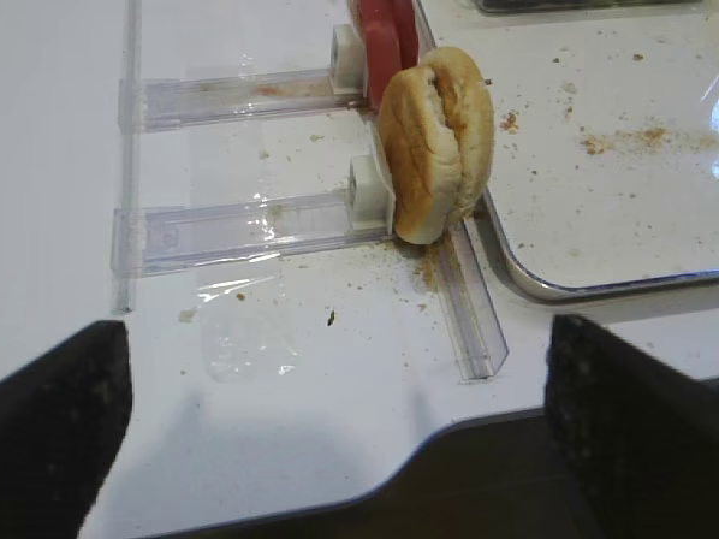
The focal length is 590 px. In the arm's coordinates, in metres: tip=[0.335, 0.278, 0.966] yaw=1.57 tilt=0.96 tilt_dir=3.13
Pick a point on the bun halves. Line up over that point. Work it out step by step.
Bun halves: pixel (433, 142)
Where the gripper would land: (332, 494)
Offset right in the picture ≈ 0.045 m
Offset up in the picture ≈ 0.129 m
Picture right, in the arm's axes = (cos(yaw), sin(yaw)) = (cos(1.57), sin(1.57)) = (0.001, 1.000)
Picture up, in the arm's axes = (-sin(yaw), cos(yaw)) = (-1.000, 0.001)
Move = offset right × picture right + offset up × picture up = 0.045 × (0.001, 1.000) + 0.129 × (-1.000, 0.001) = (-0.129, 0.045) m
New position = tip + move = (0.335, 0.278) + (-0.129, 0.045) = (0.206, 0.323) m
Distance to move = √((-0.129)² + 0.045²) = 0.137 m
Lined up already (within 0.02 m)? 0.137 ≥ 0.02, so no
